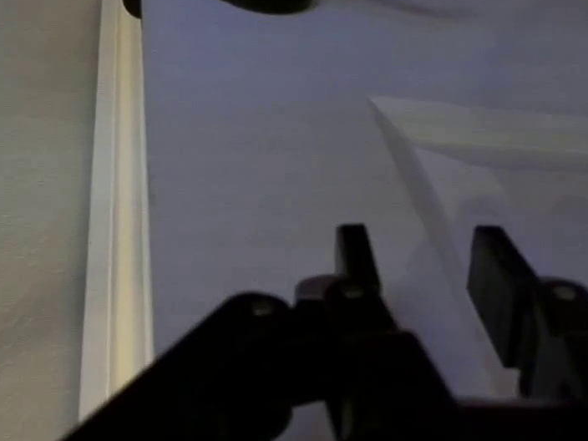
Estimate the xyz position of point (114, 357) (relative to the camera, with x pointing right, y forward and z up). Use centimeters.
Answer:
(-13.6, 46.9, -10.3)

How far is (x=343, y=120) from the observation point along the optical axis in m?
0.278

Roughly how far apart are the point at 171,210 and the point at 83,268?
349 mm

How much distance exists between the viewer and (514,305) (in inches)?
5.32

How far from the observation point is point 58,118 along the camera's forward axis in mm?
669

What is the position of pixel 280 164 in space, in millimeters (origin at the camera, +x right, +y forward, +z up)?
(-5, 249, 23)

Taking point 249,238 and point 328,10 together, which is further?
point 328,10

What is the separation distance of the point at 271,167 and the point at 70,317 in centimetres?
32.7

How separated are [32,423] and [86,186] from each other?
0.779 ft

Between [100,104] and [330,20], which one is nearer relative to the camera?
[330,20]

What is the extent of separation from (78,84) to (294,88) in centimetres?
50.7

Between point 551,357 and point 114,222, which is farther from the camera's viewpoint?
point 114,222

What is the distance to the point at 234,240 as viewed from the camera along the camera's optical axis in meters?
0.216

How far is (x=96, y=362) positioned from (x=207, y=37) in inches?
10.88

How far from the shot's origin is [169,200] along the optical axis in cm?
22.4

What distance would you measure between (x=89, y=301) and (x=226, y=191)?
0.315 meters

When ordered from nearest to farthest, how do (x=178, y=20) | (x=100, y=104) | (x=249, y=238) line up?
(x=249, y=238), (x=178, y=20), (x=100, y=104)

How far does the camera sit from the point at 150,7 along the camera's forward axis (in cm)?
31.6

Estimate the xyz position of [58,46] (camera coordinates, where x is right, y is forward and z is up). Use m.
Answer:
(-0.294, 0.774, 0.217)

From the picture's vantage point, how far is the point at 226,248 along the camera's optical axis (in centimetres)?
21.3

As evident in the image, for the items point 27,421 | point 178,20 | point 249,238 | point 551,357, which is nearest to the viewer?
point 551,357

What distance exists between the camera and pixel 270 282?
0.204 metres

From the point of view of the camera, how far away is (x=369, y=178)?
0.829ft
